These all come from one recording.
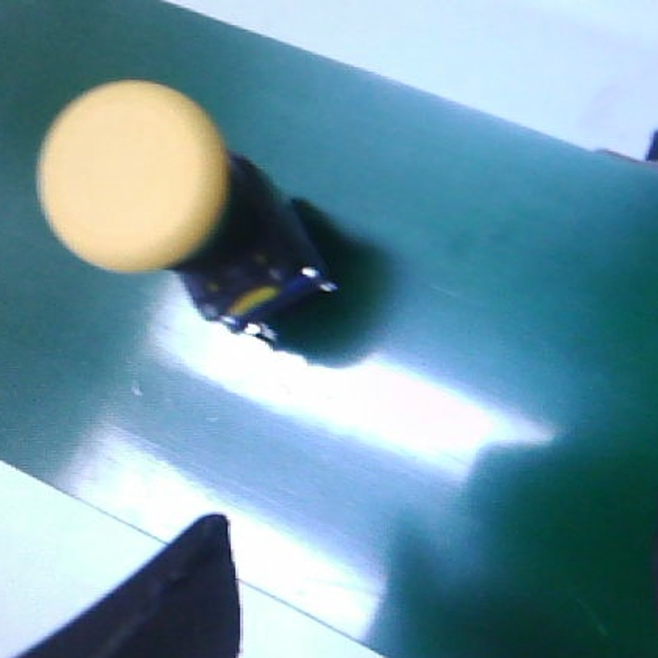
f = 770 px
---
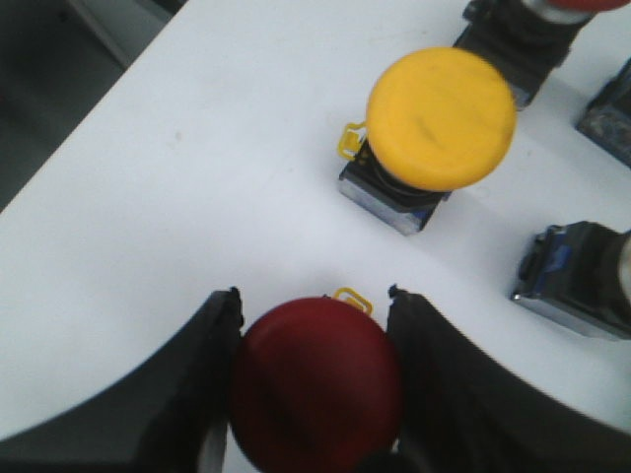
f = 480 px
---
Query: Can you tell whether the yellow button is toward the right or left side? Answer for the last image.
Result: right
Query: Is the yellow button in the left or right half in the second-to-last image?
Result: left
